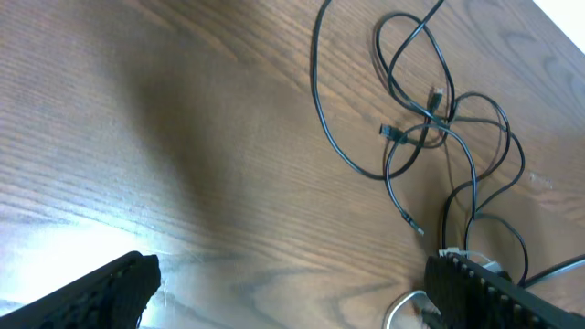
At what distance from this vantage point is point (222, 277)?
0.927 feet

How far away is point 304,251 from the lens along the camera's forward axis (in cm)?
32.2

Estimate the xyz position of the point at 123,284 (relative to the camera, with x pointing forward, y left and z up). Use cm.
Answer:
(7.5, 4.3, -3.1)

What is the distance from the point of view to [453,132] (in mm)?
419

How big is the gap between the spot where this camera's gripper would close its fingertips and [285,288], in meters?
0.237

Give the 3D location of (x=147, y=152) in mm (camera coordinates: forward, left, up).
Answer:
(254, 126, 11)

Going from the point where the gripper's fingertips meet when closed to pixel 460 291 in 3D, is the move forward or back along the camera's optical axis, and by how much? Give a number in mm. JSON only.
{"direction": "back", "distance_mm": 19}

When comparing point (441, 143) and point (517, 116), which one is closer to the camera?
point (441, 143)

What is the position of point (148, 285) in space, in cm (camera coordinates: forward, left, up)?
(8.9, 4.4, -3.6)

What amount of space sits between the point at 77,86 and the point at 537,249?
0.723 metres

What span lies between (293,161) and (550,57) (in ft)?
1.909

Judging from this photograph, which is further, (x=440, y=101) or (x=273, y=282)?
(x=440, y=101)

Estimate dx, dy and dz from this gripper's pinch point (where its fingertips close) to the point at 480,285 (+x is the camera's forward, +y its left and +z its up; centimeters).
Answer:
(-2.3, -4.7, 0.4)

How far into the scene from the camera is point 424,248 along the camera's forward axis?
1.332ft

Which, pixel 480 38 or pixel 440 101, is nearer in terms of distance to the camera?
pixel 440 101

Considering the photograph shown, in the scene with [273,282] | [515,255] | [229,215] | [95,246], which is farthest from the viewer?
[515,255]

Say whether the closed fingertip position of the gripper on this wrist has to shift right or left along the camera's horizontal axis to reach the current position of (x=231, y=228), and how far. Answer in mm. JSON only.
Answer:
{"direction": "left", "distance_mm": 59}

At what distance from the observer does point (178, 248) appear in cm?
26.5

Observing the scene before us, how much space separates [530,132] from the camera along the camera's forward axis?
0.528 m

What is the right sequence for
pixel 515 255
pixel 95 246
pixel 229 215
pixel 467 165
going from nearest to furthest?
1. pixel 95 246
2. pixel 229 215
3. pixel 467 165
4. pixel 515 255

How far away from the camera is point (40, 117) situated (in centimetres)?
22.1

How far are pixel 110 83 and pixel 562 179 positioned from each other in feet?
2.508

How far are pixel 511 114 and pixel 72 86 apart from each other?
1.990 feet

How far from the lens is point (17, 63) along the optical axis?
216 mm

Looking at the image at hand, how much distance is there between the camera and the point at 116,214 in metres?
0.243

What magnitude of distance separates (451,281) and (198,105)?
24.8 centimetres

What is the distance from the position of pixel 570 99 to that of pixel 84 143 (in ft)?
2.687
